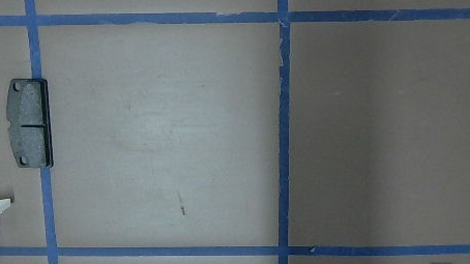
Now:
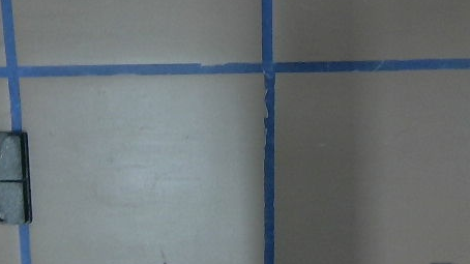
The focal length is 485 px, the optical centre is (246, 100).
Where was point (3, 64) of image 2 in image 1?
[22, 13]
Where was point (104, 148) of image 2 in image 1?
[122, 95]
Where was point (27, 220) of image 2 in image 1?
[48, 163]
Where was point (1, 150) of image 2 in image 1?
[22, 96]
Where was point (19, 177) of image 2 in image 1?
[39, 122]
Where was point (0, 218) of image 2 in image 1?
[22, 162]
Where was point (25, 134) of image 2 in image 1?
[45, 81]
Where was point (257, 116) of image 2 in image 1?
[272, 64]
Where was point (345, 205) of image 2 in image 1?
[358, 153]
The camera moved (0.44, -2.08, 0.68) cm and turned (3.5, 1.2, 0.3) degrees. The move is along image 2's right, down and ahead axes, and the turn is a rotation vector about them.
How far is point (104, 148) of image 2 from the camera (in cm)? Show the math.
Match in image 1: (122, 95)
Lens distortion: small
With the camera's turn undone = (122, 95) rotated by (-3.5, -1.2, -0.3) degrees = (111, 125)
Disparity in y = 125 - 148 = -23 px
Pixels from centre = 125 - 100 = 25 px
Depth = (focal length × move down - pixels from centre × move ahead) / disparity = (485 × (-2.08) - 25 × 0.68) / (-23) = (-1008.8 - 17) / (-23) = -1025.8 / (-23) = 44.6 cm
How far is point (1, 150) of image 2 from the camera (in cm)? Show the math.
Match in image 1: (22, 96)
Lens distortion: small
With the camera's turn undone = (22, 96) rotated by (-3.5, -1.2, -0.3) degrees = (9, 127)
Disparity in y = 127 - 150 = -23 px
Pixels from centre = 127 - 100 = 27 px
Depth = (focal length × move down - pixels from centre × move ahead) / disparity = (485 × (-2.08) - 27 × 0.68) / (-23) = (-1008.8 - 18.36) / (-23) = -1027.16 / (-23) = 44.7 cm
